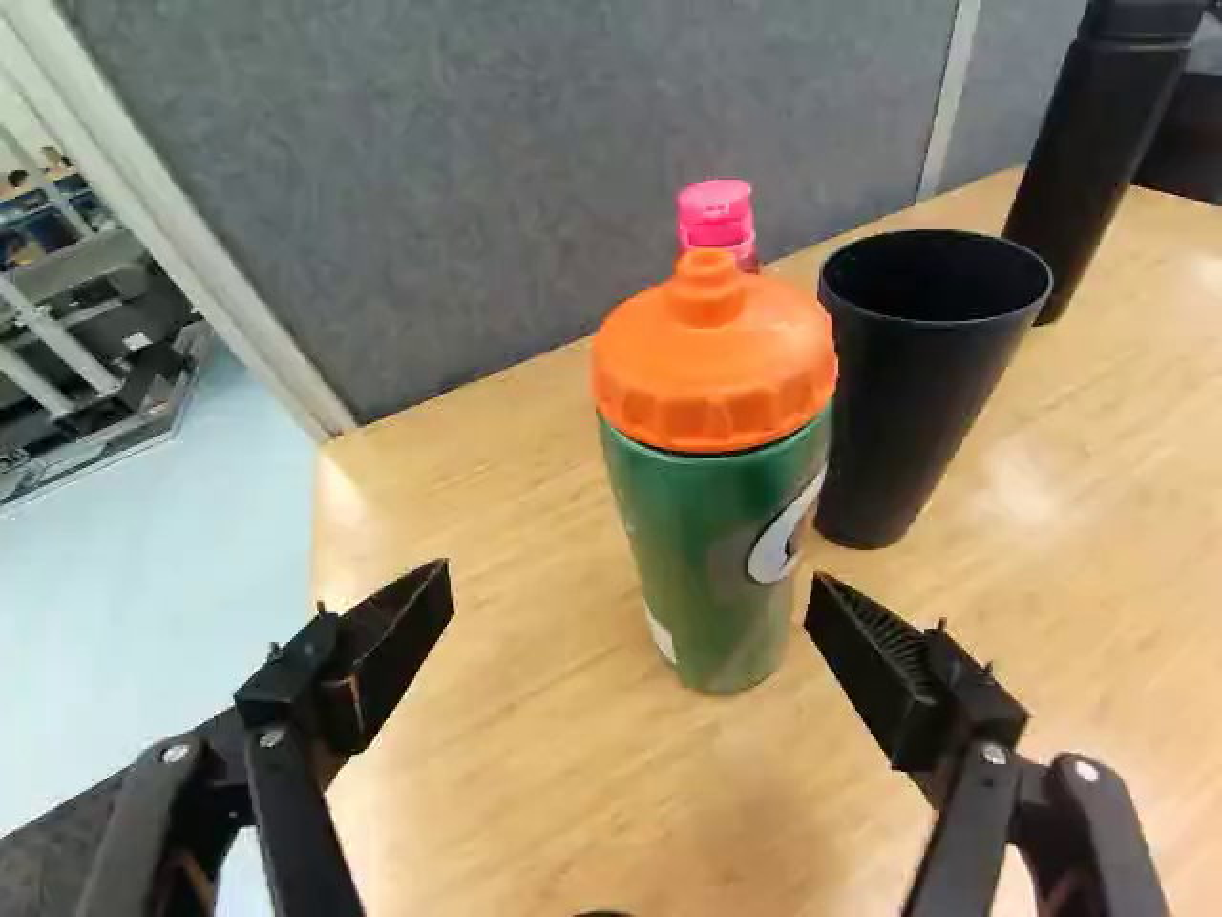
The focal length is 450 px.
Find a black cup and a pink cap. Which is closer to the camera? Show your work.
Black cup: pixel (917, 383), depth ≈ 19.2 cm
Pink cap: pixel (716, 214), depth ≈ 28.6 cm
Depths: 19.2 < 28.6
Answer: black cup
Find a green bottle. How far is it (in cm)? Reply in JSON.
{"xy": [713, 545], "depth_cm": 14.0}
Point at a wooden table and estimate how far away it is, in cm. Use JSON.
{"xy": [516, 765], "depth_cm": 24.3}
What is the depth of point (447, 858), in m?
0.22
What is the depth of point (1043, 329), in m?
0.41
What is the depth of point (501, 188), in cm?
42.9
